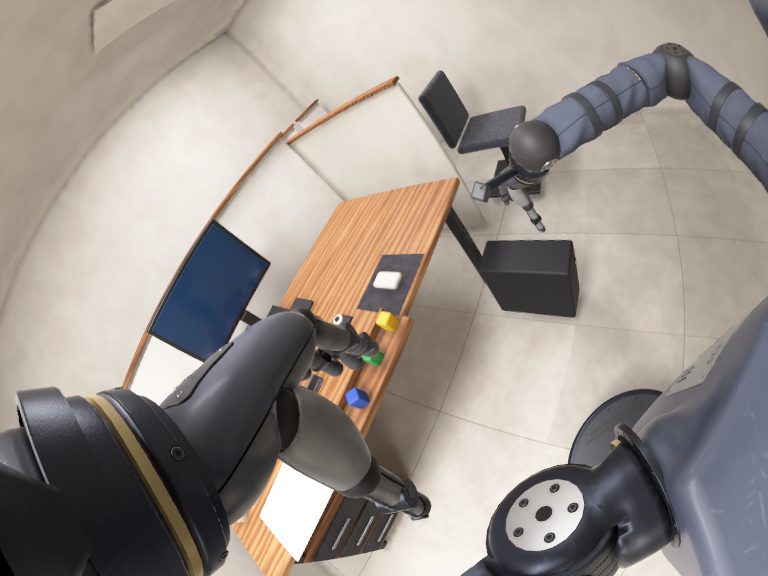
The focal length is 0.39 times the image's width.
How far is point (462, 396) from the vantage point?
1.460 m

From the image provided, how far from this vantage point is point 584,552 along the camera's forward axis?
100 mm

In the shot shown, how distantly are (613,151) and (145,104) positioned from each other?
13.697 ft

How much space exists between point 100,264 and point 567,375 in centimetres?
355.6

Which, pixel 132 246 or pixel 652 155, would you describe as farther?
pixel 132 246

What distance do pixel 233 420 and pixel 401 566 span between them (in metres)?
1.726

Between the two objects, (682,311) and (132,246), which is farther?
(132,246)

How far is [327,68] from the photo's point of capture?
2556 millimetres

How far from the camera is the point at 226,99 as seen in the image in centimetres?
250.6

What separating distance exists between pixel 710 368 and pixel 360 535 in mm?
1406

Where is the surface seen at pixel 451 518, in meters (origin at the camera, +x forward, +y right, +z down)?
(1.108, 0.326, 1.115)

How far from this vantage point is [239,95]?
2.604m

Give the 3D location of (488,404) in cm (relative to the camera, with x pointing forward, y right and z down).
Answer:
(135.1, 52.5, 58.6)

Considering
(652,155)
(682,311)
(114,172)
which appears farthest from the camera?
(114,172)

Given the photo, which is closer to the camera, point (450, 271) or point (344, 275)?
point (344, 275)

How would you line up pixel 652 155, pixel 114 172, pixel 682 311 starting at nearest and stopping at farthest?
1. pixel 682 311
2. pixel 652 155
3. pixel 114 172

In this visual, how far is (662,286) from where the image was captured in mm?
1032

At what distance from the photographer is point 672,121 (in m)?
1.282

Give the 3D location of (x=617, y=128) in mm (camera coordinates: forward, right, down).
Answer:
(1625, 1887, -1289)

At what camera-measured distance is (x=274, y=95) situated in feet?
9.566

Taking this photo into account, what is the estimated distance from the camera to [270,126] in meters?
2.955

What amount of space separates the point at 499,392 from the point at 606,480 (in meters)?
1.354

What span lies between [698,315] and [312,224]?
99.57 inches
